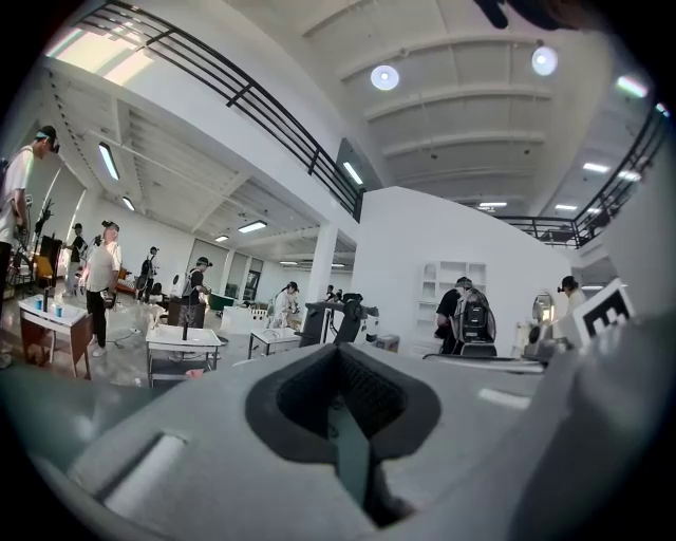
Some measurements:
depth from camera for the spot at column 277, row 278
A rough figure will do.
5.8 metres
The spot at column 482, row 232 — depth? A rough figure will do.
2.2 metres
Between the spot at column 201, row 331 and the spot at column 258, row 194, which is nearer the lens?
the spot at column 201, row 331
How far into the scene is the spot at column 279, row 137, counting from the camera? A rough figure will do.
1.8 metres
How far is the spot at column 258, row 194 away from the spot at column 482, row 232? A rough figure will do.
3.9 metres
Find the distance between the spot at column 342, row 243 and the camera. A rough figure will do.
4.2 metres
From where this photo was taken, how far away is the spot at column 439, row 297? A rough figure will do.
2.1 metres
